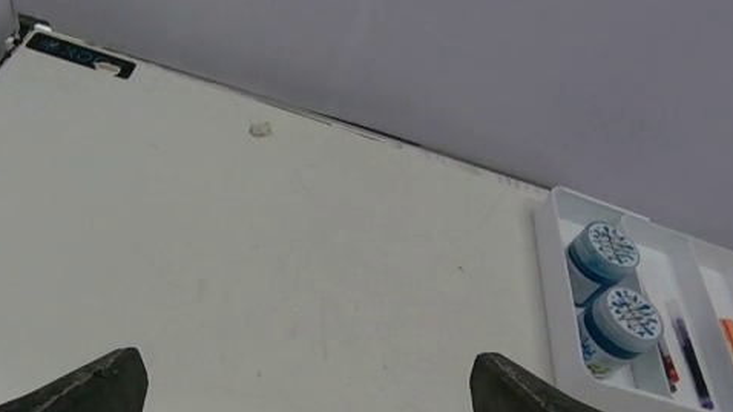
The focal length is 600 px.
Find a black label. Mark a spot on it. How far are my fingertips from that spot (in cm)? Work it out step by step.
Where the fingertips would meet: pixel (305, 364), depth ≈ 14.9 cm
Black label: pixel (80, 57), depth ≈ 65.0 cm
Forward = object depth - fingertip depth = 65.0 - 14.9 = 50.1 cm
Right of the fingertips ≈ -26.3 cm
Down from the fingertips ≈ -27.8 cm
Total distance = √(forward² + right² + down²) = √(50.1² + (-26.3)² + (-27.8)²) = 63.0 cm
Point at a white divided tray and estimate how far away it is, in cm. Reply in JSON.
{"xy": [554, 251], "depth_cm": 65.0}
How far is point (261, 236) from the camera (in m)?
0.573
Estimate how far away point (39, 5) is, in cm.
67.4
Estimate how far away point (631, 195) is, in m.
0.790
